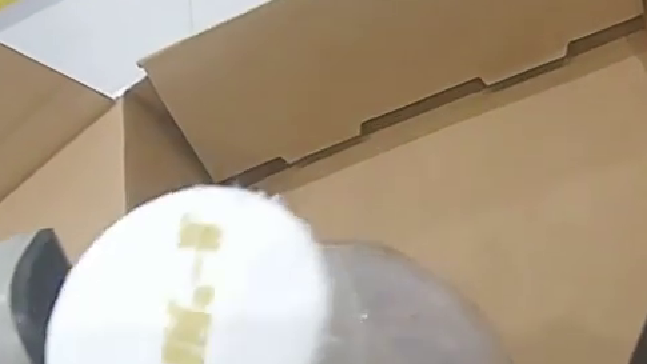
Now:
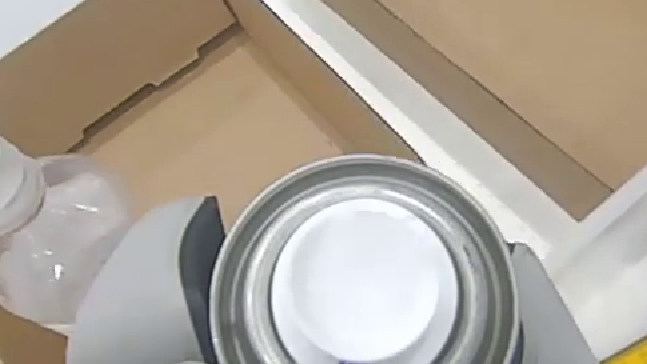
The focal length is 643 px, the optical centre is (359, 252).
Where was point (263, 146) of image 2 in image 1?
[640, 236]
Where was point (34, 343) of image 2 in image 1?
out of view
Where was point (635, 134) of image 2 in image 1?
out of view
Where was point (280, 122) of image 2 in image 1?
out of view
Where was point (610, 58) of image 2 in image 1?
out of view
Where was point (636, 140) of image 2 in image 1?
out of view
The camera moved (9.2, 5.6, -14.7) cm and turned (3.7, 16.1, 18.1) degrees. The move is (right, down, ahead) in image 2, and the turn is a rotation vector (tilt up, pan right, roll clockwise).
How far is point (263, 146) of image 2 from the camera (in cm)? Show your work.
In image 1: (640, 236)
Lens distortion: small
Without the rotation = (640, 236) rotated by (-3.7, -16.1, -18.1) degrees = (435, 224)
Disparity in x = 435 − 263 = 172 px
Pixels from centre = 435 − 359 = 76 px
Depth = (focal length × move right − pixels from centre × move ahead) / disparity = (643 × 9.2 − 76 × (-14.7)) / 172 = (5915.6 − (-1117.2)) / 172 = 7032.8 / 172 = 40.9 cm
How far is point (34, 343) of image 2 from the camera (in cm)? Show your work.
In image 1: out of view, so can't triangulate
Depth ≈ 33.8 cm
